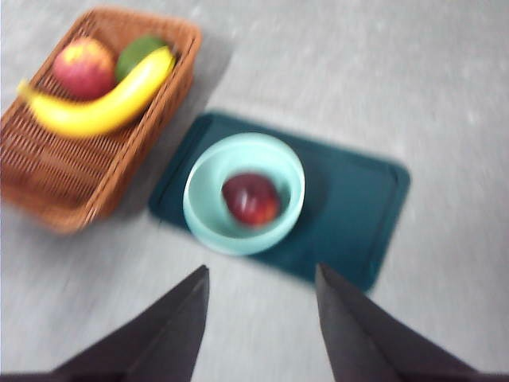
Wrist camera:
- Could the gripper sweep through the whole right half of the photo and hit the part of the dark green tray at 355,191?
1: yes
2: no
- 1: yes
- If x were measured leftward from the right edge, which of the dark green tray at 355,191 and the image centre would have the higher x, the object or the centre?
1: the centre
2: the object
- 1: the centre
